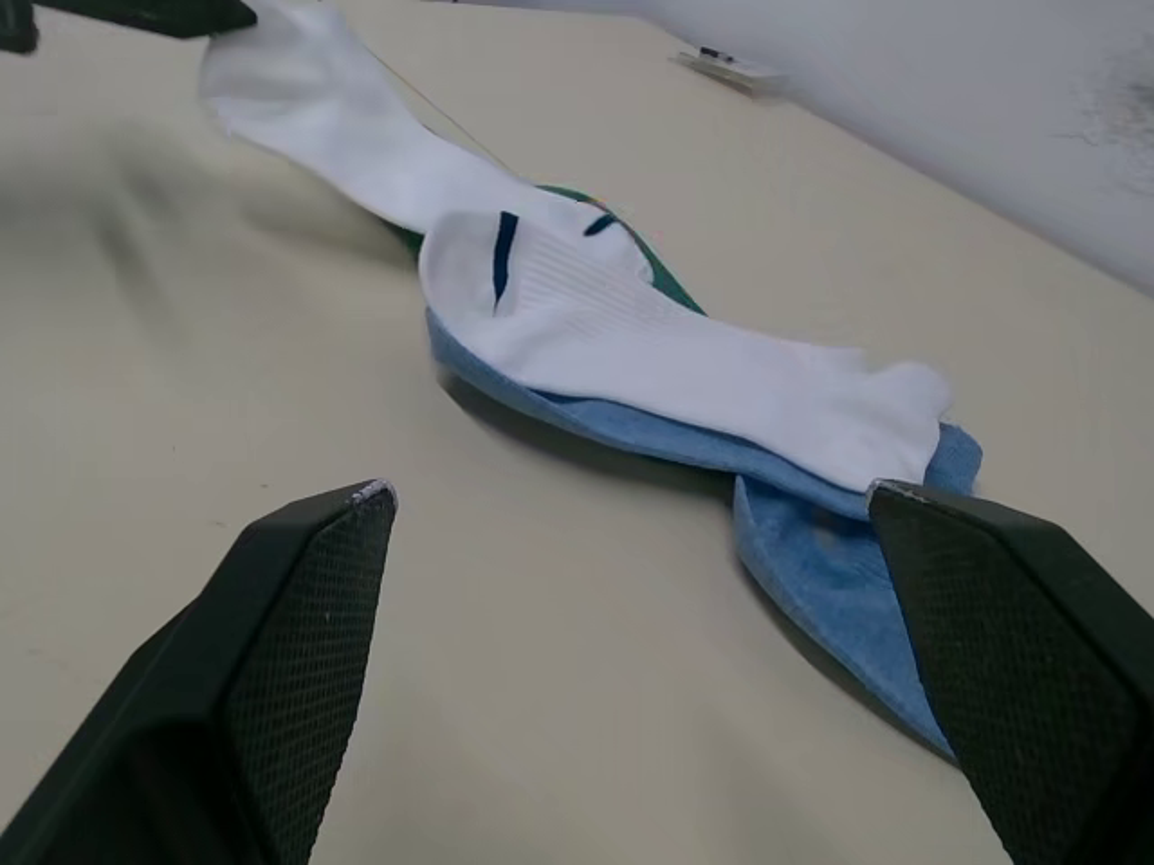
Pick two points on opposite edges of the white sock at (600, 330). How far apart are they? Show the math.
Actual span ≈ 21.1 cm
Opposite edges: (420, 264), (932, 453)
Apparent span = √((932 − 420)² + (453 − 264)²) = 546 px
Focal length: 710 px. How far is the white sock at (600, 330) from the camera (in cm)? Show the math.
Depth = focal length × actual span ÷ apparent span = 710 × 21.1 ÷ 546 = 27.4 cm
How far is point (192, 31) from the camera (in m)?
0.281
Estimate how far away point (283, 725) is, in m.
0.065
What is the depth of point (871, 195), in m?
0.550
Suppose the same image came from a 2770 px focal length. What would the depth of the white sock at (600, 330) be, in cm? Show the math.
Depth = focal length × actual span ÷ apparent span = 2770 × 21.1 ÷ 546 = 107.0 cm
